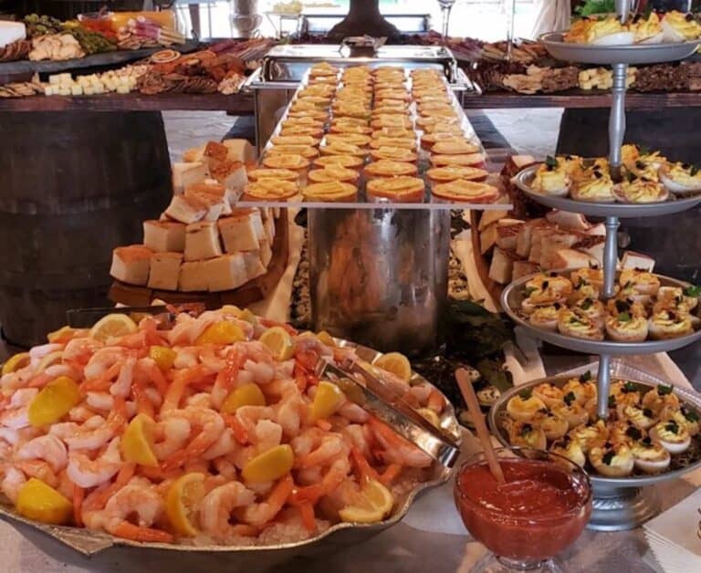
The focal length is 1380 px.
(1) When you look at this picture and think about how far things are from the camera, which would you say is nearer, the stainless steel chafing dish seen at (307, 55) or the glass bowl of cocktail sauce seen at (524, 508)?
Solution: glass bowl of cocktail sauce
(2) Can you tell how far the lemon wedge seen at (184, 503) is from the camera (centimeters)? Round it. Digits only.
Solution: 127
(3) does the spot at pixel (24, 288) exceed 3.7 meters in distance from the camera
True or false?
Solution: false
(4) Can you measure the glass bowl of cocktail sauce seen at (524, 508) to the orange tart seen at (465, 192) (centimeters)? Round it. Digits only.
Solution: 50
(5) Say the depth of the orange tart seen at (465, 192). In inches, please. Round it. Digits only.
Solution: 65
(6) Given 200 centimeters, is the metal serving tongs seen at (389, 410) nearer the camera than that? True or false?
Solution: true
